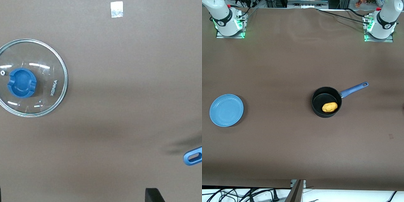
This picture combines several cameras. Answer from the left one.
Relative to the hand, does the small pale square tag at (117, 9) fall on the left or right?
Answer: right
How far is the small pale square tag at (117, 9) from where the picture was taken (centimeters)? A rough figure will do.
Answer: 50
What is the vertical displacement of the small pale square tag at (117, 9) from the gripper axis in the gripper frame (centimeters)? A rough figure will do.
Answer: up 22
